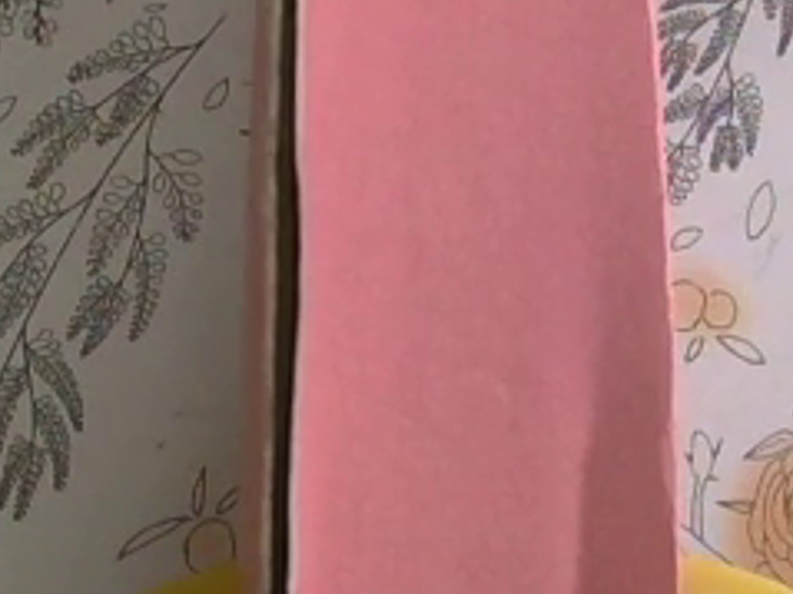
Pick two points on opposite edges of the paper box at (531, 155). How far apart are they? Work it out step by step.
Physical size ≈ 2.4 cm
Edge pixels: (296, 157), (661, 154)
Size in the image = √((661 - 296)² + (157 - 154)²) = 365 px
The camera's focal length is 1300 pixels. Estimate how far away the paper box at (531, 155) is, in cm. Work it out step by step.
Distance from the camera = focal length × physical size / size in the image = 1300 × 2.4 / 365 = 8.5 cm
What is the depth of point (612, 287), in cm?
8.4
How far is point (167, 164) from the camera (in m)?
0.22
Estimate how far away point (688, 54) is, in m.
0.24
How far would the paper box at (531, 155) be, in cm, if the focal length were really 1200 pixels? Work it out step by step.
Distance from the camera = focal length × physical size / size in the image = 1200 × 2.4 / 365 = 7.9 cm
